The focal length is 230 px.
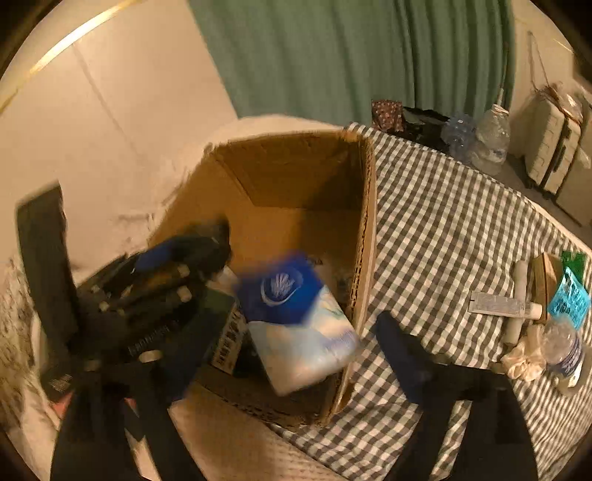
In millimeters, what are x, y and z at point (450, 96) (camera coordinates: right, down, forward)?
(1251, -1242, 1213)

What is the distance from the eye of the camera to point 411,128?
130.5 centimetres

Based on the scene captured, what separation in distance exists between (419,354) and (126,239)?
65.1 cm

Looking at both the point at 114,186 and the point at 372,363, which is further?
the point at 114,186

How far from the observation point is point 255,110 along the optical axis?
74.7cm

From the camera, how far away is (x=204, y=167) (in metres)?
0.283

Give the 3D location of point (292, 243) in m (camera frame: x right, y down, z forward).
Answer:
(-0.006, -0.008, 0.338)

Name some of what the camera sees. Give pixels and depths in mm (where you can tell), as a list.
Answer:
- white tube [502,304]
- checked cloth [444,222]: 290 mm
- blue-and-white soft pack [296,319]
- small clear bottle [562,347]
- teal packet [567,301]

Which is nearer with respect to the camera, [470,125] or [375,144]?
[375,144]

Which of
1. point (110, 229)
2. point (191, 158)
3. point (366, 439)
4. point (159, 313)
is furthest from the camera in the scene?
point (191, 158)

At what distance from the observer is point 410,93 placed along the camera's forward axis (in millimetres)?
1419

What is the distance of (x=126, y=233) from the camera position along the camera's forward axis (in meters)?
0.494

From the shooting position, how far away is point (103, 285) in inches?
4.91

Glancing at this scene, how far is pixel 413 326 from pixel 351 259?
12.0 centimetres

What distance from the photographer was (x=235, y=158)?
29.7cm

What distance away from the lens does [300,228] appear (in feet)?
1.137

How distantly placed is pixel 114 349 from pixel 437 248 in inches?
14.02

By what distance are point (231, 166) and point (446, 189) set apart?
0.347m
